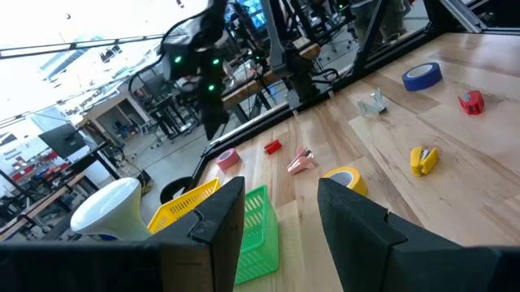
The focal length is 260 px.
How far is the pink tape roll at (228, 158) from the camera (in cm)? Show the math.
Physical span ≈ 5.9 cm
Edges: (218, 165), (237, 153)
Apparent span = sqrt((237 - 218)^2 + (165 - 153)^2) = 22 px
Distance from the camera = focal length * physical span / apparent span = 260 * 5.9 / 22 = 69.7 cm
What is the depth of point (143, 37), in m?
4.398
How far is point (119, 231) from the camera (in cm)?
34.2
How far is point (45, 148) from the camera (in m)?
3.606
